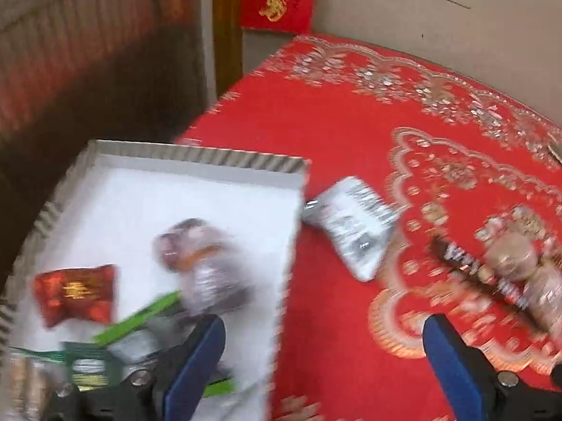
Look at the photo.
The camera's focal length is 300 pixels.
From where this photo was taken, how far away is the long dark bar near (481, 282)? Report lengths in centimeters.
~22.5 centimeters
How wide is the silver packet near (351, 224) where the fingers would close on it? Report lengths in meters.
~0.073 meters
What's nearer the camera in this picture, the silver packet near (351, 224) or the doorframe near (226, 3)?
the silver packet
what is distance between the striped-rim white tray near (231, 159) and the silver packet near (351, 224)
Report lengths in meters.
~0.112 meters
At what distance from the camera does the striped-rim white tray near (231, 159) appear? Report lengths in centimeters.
~23.1 centimeters
